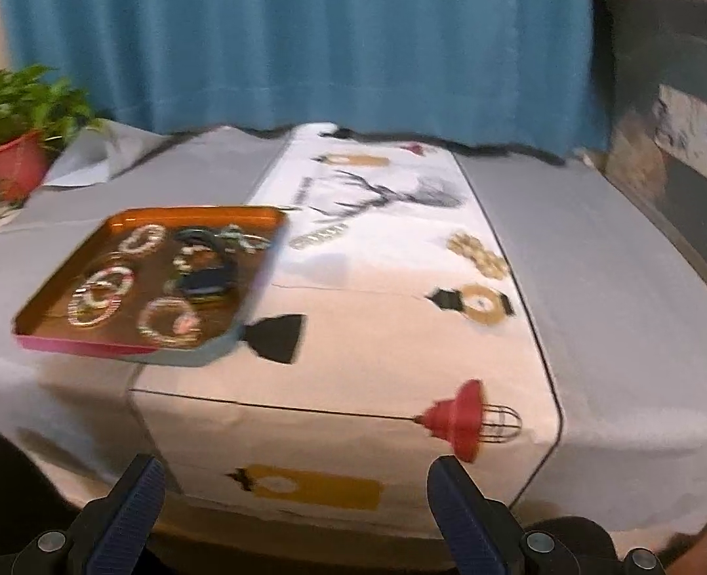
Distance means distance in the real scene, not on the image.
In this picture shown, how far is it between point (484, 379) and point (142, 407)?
25.9cm

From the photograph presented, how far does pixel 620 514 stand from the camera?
29.7cm

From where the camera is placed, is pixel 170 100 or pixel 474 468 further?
pixel 170 100

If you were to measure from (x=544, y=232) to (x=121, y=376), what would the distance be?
1.666ft

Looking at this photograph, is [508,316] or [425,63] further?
[425,63]

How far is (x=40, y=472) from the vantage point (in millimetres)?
286

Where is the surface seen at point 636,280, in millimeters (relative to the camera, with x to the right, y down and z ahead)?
(355, -23, 415)

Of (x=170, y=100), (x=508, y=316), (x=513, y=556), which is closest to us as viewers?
(x=513, y=556)

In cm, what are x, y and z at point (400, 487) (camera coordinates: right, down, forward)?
(4.1, 15.5, 28.9)

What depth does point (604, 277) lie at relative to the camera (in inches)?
16.30

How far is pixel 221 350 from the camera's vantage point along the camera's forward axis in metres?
0.290

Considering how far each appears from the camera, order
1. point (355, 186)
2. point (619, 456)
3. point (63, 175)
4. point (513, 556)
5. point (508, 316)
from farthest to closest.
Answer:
point (63, 175), point (355, 186), point (508, 316), point (619, 456), point (513, 556)

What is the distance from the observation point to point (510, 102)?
26.15 inches

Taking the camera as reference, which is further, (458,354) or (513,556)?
(458,354)

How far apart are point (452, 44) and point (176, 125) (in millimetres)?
585

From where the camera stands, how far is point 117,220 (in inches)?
18.82

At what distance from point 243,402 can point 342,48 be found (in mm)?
689

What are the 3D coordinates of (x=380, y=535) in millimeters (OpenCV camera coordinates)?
(35, 243, 347)

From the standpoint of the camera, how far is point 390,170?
63.4cm

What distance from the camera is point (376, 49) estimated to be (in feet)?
2.108

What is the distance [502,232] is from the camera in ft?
1.568

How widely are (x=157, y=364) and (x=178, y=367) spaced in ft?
0.065

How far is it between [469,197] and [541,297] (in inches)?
9.32
